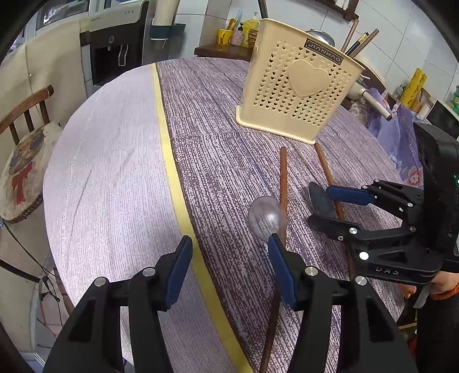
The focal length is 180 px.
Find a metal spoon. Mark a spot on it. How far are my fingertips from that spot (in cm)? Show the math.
Where the fingertips would meet: pixel (229, 238), depth ≈ 13.1 cm
Metal spoon: pixel (266, 217), depth ≈ 14.2 cm
Ahead = object depth - fingertip depth = 14.2 - 13.1 = 1.1 cm
Right of the fingertips ≈ 3.1 cm
Down from the fingertips ≈ -1.5 cm
Distance = √(ahead² + right² + down²) = √(1.1² + 3.1² + (-1.5)²) = 3.6 cm
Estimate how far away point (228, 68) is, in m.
0.408
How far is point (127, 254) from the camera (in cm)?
11.2
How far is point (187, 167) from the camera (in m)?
0.172
